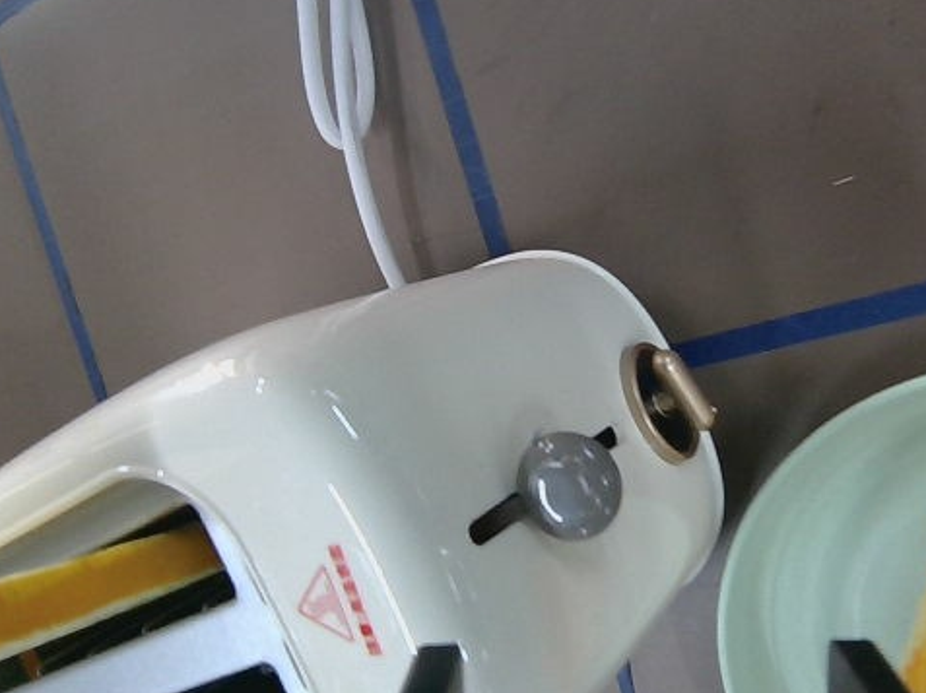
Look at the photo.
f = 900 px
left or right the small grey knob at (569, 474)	Left.
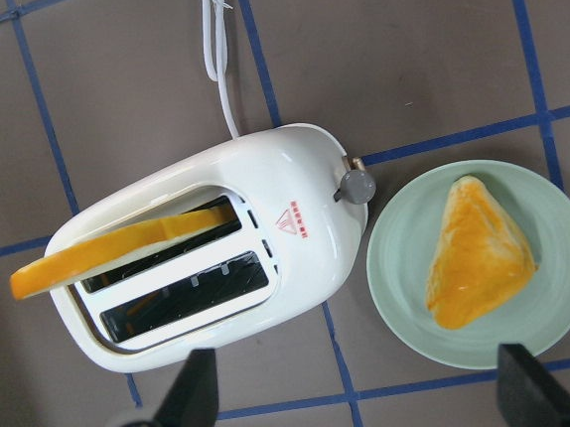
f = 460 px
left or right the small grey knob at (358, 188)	Right.
